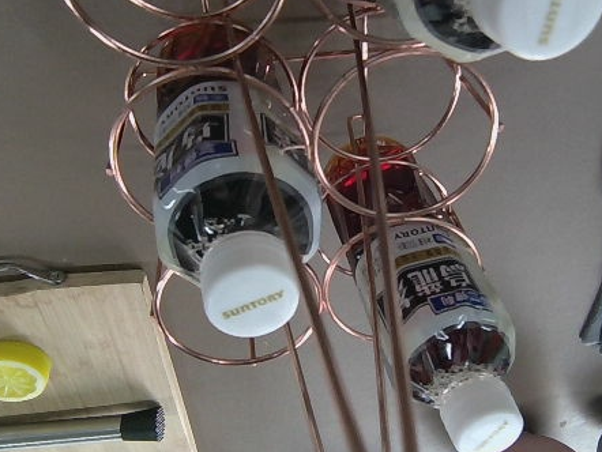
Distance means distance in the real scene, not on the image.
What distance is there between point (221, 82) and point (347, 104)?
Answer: 5 in
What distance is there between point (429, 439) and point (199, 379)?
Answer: 11 in
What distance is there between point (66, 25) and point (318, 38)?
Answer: 6 in
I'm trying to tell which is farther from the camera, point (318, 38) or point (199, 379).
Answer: point (199, 379)
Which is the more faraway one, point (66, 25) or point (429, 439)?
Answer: point (429, 439)
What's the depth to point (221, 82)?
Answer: 13 in
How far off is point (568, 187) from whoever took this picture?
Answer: 19 in
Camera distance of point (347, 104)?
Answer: 17 in
